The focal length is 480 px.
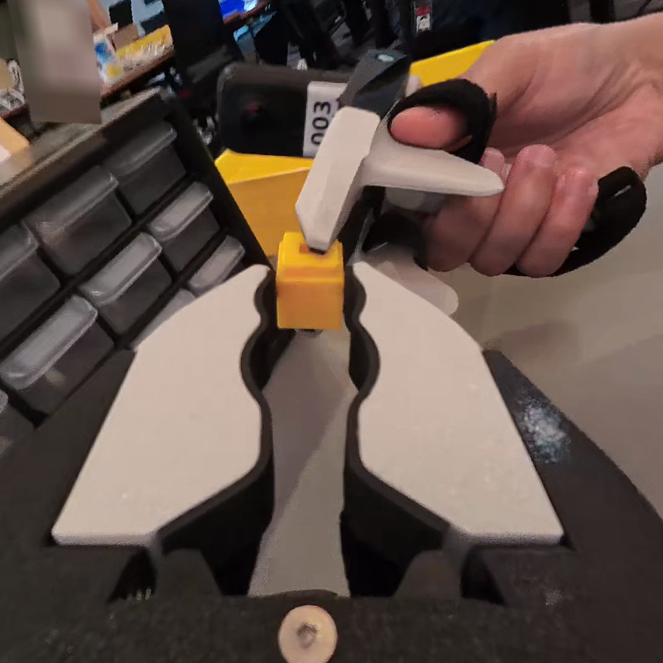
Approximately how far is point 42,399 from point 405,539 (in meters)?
0.241

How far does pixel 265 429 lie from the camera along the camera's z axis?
7.8cm

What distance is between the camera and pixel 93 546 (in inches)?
2.45

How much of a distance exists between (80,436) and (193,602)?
3.6 cm

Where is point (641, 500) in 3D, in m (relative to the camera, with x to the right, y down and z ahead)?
(0.043, 0.023, 0.070)

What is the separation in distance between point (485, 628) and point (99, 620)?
0.133 ft

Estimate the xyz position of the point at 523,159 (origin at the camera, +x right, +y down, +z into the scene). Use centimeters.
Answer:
(7.9, -7.2, 19.6)

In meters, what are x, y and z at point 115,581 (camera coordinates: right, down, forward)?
(-0.026, 0.030, 0.058)

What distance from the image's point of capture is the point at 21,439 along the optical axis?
24.1 cm

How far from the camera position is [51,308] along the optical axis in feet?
0.811

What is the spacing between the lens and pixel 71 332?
24.7cm

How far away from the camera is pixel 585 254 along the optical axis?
215 millimetres

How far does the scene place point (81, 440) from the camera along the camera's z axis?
7.5cm

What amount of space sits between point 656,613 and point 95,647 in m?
0.061

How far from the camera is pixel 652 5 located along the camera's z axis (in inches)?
94.00

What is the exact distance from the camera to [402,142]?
167mm
